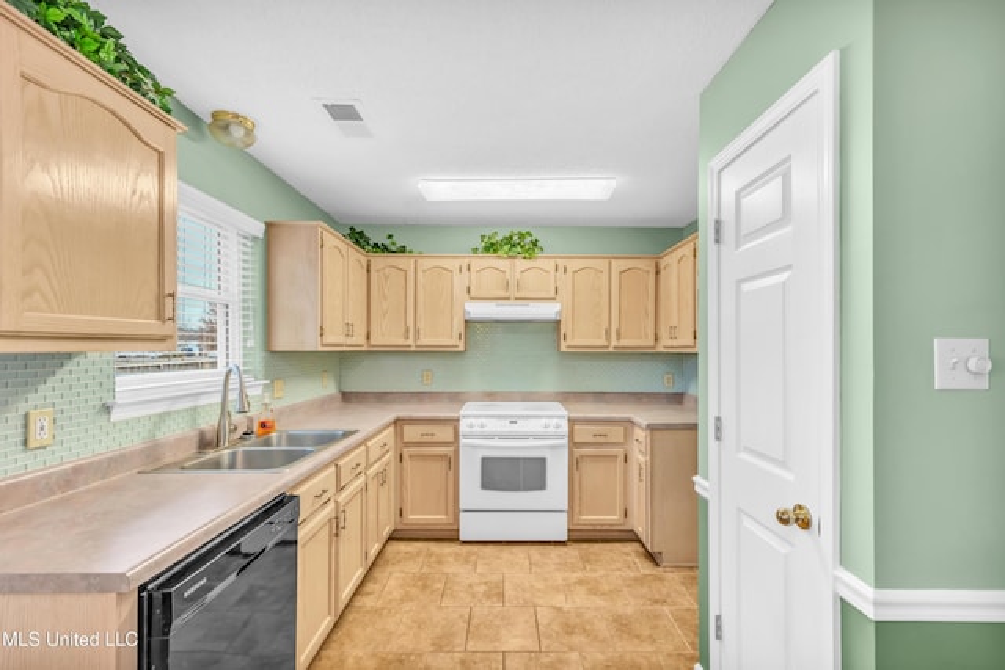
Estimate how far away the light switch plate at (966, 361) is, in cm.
105.3
